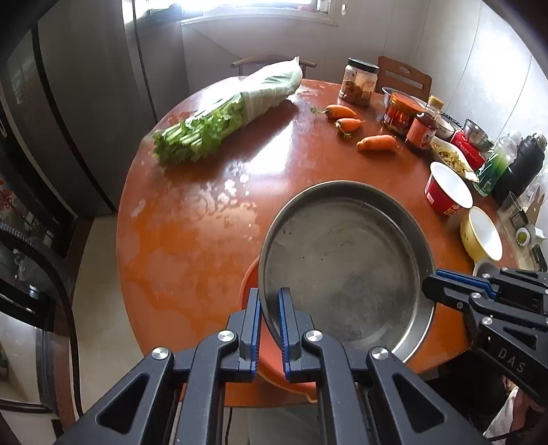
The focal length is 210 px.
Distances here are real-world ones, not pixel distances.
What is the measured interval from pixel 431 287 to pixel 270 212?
0.678ft

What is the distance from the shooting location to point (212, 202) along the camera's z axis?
281 millimetres

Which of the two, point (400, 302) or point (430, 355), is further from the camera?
point (430, 355)

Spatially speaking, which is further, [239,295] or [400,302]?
[239,295]

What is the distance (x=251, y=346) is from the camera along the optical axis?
70 millimetres

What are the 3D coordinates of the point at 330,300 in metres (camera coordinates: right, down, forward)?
(0.037, 0.050, 0.130)

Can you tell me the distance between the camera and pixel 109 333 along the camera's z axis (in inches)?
28.37

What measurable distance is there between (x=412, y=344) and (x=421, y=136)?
1.511 feet

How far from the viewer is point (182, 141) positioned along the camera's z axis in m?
0.286

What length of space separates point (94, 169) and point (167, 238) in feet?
3.421

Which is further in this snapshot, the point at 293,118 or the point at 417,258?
the point at 293,118

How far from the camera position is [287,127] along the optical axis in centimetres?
40.7

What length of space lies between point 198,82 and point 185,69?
0.134 meters

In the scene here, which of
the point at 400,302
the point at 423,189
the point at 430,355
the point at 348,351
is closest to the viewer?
the point at 348,351

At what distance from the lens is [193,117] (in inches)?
13.43

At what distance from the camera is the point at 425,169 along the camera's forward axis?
1.262ft

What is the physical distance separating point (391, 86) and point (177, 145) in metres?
1.321

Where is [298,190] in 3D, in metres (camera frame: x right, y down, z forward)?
(0.036, -0.046, 0.304)

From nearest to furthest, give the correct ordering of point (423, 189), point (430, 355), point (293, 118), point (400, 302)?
1. point (400, 302)
2. point (430, 355)
3. point (423, 189)
4. point (293, 118)

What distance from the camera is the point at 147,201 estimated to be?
0.905ft

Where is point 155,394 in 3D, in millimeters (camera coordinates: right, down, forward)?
(-35, 50, 40)

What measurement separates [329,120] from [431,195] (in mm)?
276

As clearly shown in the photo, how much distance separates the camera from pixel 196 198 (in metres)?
0.283
